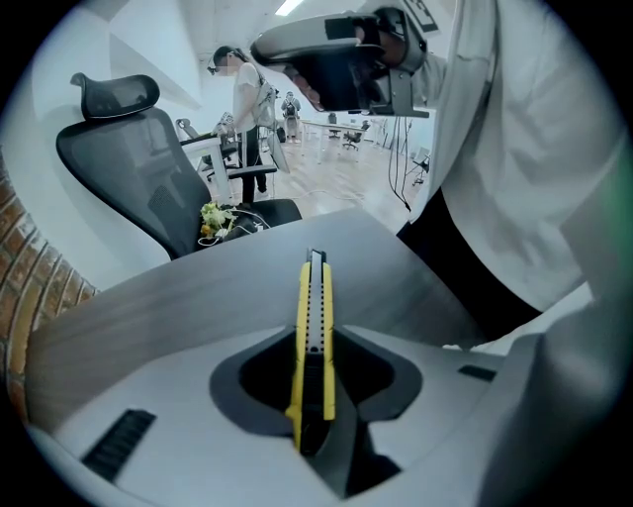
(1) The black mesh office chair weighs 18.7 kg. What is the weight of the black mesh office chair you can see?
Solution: 18.7 kg
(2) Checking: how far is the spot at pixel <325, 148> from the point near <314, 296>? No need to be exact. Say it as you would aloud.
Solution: Four hundred seventy-six centimetres
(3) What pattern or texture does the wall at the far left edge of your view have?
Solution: Reddish-brown brickwork
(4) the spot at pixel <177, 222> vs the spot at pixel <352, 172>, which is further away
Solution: The spot at pixel <352, 172>
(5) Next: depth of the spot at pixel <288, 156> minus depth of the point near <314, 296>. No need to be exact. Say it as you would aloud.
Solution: Two hundred eighty-nine centimetres
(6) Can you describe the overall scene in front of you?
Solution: I'm looking over a grey tabletop in a bright, white-walled room, with a black and yellow gripper in the foreground. A black mesh office chair stands on the left, and someone in a pale top is close by on the right. Further back there are other people, along with more desks and chairs.
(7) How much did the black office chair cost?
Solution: I can't tell the chair's price from this photo.
